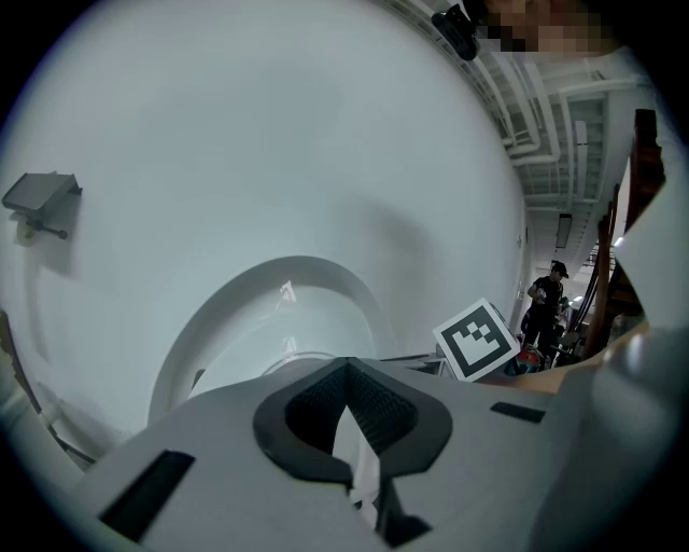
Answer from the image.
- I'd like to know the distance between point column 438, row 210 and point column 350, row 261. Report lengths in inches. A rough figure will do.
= 14
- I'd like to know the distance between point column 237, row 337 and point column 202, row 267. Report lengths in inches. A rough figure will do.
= 5
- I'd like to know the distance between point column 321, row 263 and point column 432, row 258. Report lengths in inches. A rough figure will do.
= 15
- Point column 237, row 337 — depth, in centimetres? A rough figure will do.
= 18
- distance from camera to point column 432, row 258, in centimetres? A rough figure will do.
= 45
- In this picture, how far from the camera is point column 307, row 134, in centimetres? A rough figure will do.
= 25
